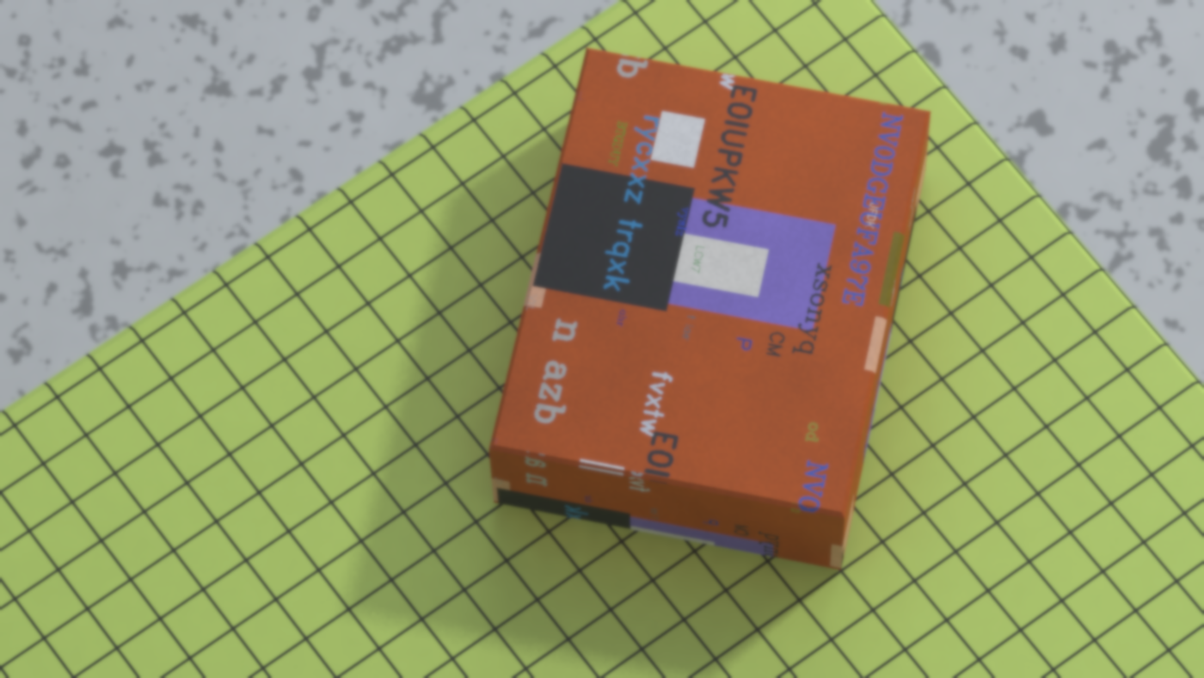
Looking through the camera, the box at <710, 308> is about nine hundred sixty-seven millimetres away.
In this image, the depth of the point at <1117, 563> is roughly nine hundred seventy-five millimetres.
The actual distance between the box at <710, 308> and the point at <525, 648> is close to seventy-two millimetres.
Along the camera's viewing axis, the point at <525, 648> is nine hundred seventy millimetres out.
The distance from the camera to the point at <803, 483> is nine hundred fifty-three millimetres.
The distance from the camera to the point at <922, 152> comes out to nine hundred eighty-one millimetres.
